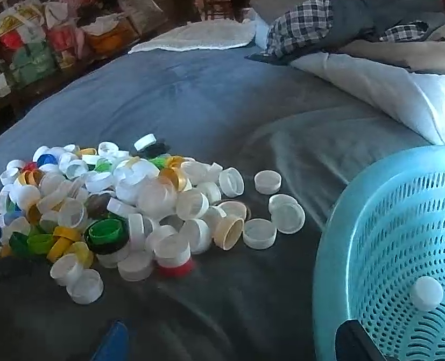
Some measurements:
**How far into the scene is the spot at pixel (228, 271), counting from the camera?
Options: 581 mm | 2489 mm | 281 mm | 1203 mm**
281 mm

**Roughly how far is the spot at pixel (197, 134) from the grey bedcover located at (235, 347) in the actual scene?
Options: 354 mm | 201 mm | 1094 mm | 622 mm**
354 mm

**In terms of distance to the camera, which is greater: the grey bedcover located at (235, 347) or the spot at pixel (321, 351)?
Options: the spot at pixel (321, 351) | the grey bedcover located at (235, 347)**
the grey bedcover located at (235, 347)

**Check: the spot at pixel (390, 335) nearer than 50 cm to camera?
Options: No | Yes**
Yes

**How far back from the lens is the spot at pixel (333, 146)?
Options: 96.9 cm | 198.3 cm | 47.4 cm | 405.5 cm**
47.4 cm

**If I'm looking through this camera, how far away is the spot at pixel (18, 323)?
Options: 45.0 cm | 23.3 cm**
23.3 cm

